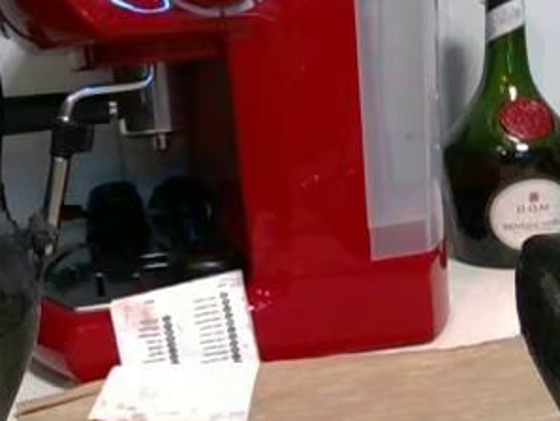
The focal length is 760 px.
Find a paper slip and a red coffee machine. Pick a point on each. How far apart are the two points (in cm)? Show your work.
Paper slip: pixel (179, 352), depth ≈ 39.8 cm
Red coffee machine: pixel (233, 81), depth ≈ 40.4 cm
Offset in the image plane ≈ 14.5 cm
Depth offset = 40.4 - 39.8 = 0.6 cm
Total distance = √(offset in the image plane² + depth offset²) = √(14.5² + 0.6²) = 14.5 cm
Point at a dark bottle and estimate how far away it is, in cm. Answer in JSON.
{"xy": [512, 147], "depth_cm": 54.0}
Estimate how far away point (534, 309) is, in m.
0.095
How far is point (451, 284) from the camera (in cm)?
53.3
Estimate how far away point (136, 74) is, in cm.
43.6
